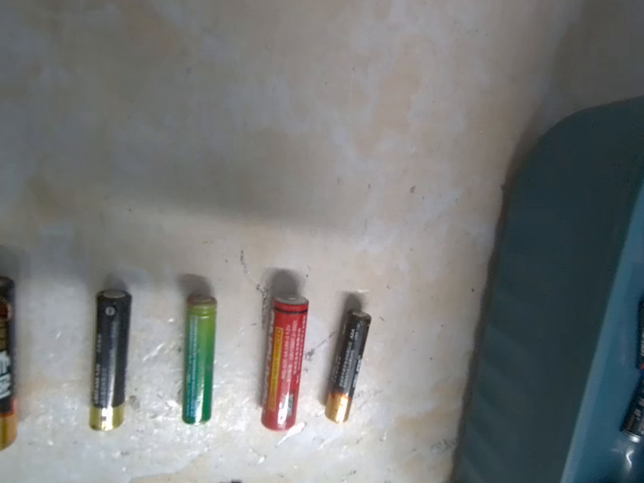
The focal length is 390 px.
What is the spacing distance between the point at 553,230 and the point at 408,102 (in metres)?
0.069

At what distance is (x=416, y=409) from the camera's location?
0.176 meters

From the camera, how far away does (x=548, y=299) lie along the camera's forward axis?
136 millimetres

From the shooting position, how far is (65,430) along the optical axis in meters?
0.137

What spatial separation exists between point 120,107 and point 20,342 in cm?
7.5

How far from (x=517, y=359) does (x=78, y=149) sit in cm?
16.5

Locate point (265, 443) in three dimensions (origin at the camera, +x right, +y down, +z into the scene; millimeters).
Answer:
(-23, 78, 158)

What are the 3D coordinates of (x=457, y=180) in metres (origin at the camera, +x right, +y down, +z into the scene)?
(0.056, -0.023, 0.161)

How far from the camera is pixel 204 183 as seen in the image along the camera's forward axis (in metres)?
0.136

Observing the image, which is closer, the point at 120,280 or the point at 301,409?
the point at 120,280

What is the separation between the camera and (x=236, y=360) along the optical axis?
0.149 meters

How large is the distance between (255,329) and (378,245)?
56 millimetres

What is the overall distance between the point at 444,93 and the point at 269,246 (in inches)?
3.41

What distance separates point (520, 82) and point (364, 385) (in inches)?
5.32

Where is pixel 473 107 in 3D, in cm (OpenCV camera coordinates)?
(6.1, -4.9, 15.8)

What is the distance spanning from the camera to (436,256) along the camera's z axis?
0.165m

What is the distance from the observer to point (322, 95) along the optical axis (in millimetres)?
142

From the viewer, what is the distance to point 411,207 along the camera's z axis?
0.158m

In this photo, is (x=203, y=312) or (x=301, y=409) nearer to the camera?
(x=203, y=312)

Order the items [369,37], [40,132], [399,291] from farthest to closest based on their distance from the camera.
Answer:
1. [399,291]
2. [369,37]
3. [40,132]

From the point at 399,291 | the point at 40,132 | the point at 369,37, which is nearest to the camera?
the point at 40,132

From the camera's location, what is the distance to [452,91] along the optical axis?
0.507 ft

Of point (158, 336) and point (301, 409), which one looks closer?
point (158, 336)
